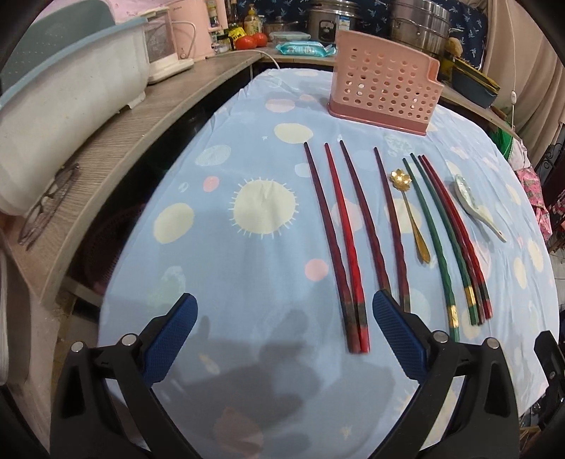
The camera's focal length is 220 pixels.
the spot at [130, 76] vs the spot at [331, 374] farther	the spot at [130, 76]
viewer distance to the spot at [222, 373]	125 millimetres
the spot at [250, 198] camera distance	211 millimetres
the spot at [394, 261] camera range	175 millimetres
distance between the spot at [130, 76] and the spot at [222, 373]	442 millimetres
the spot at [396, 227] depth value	191 millimetres
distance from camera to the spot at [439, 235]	189 millimetres
